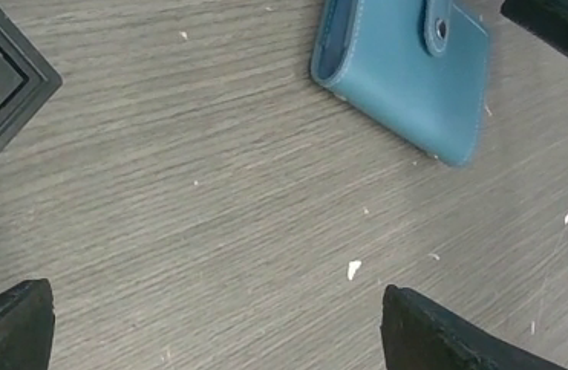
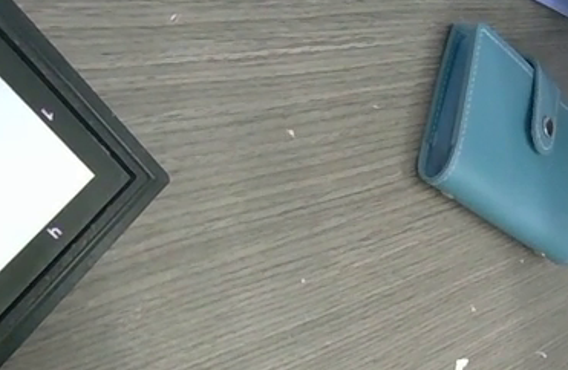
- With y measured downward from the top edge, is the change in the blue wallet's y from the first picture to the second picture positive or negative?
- Positive
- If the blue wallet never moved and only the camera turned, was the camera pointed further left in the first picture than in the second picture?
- No
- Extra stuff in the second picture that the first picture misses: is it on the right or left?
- Left
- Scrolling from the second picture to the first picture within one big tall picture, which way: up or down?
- Down
